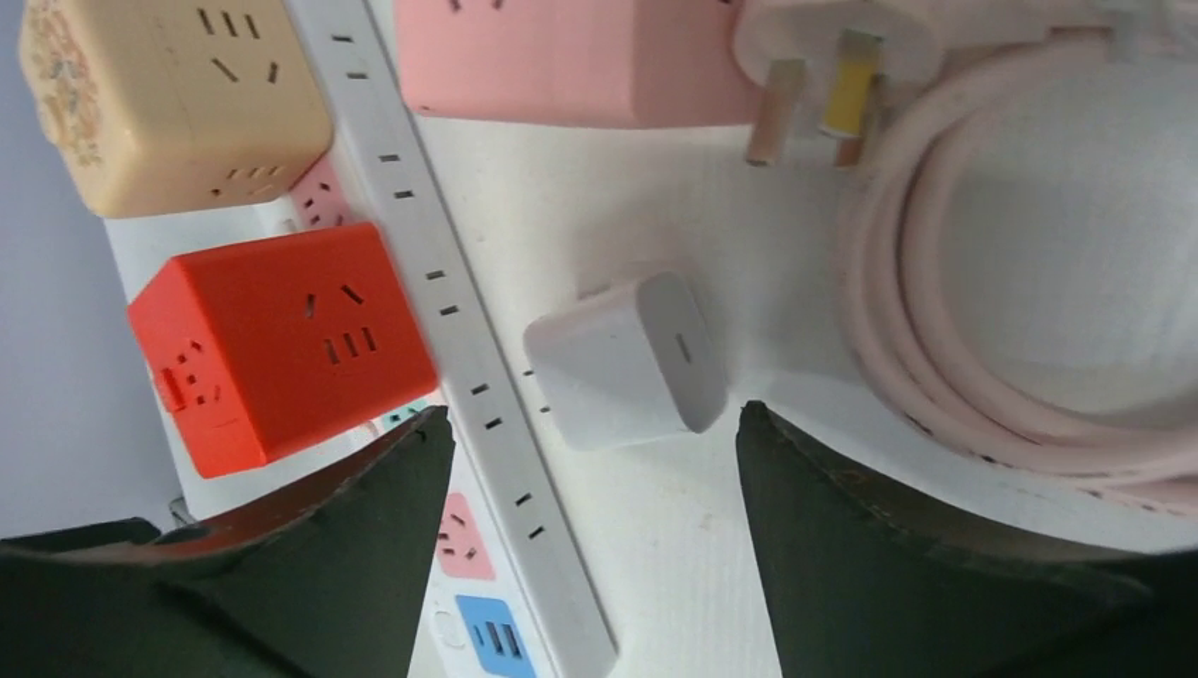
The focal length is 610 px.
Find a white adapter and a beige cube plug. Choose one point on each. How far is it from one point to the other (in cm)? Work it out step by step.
White adapter: pixel (622, 352), depth ≈ 15.3 cm
Beige cube plug: pixel (181, 99), depth ≈ 16.0 cm
Gap across the image ≈ 13.3 cm
Depth gap = 16.0 - 15.3 = 0.7 cm
Straight-line distance = sqrt(gap across the image^2 + depth gap^2) = sqrt(13.3^2 + 0.7^2) = 13.3 cm
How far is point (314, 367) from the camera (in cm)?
17.1
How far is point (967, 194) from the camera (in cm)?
12.1
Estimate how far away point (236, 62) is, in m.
0.173
